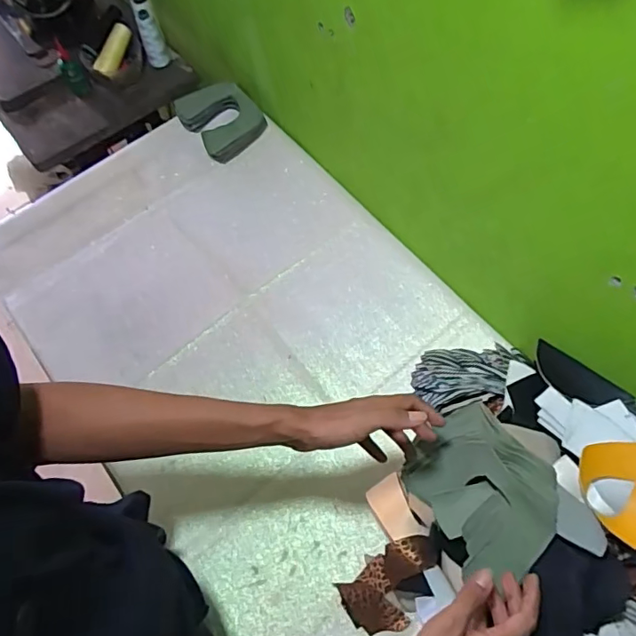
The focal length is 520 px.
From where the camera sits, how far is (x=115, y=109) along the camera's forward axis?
3.612ft

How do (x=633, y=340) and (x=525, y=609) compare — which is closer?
(x=525, y=609)

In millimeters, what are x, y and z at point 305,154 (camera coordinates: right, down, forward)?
(-25, -312, 989)

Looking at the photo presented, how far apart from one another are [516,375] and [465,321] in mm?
172

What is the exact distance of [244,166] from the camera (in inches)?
39.31

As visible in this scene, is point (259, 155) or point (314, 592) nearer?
point (314, 592)

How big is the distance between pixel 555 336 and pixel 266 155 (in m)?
0.618

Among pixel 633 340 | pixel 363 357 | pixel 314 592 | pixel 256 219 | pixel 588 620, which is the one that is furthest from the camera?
pixel 256 219

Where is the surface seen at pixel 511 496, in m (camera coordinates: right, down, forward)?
(0.217, 0.201, 0.585)

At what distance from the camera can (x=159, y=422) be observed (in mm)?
476

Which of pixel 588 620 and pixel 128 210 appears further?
pixel 128 210

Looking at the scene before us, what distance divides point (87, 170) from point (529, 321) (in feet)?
2.689

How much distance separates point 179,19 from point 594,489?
1141mm

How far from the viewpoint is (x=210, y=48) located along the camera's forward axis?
3.459 feet

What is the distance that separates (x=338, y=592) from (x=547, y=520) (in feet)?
0.952

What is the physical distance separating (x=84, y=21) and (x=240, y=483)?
944 mm

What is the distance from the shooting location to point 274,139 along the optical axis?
1017 millimetres

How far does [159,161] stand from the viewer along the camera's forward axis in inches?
39.08

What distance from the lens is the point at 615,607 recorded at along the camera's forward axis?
533mm

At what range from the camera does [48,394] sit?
0.450 meters

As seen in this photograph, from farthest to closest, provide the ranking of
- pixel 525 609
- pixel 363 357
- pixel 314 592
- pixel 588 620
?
pixel 363 357 → pixel 314 592 → pixel 588 620 → pixel 525 609

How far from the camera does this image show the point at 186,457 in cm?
77.2

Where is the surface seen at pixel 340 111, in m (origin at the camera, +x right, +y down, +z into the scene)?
(0.037, -0.335, 0.843)
